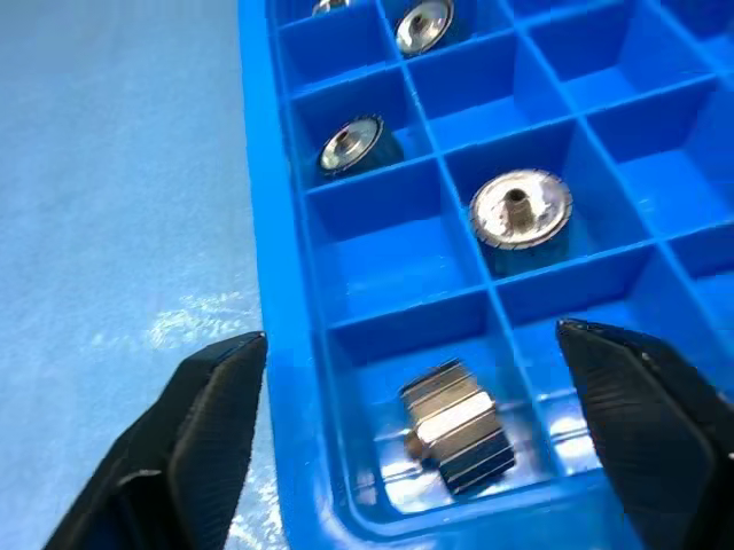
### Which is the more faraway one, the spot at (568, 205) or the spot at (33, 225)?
I'd go with the spot at (33, 225).

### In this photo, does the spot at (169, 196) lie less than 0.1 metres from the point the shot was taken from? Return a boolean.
False

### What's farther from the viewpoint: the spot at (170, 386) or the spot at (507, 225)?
The spot at (507, 225) is deeper.

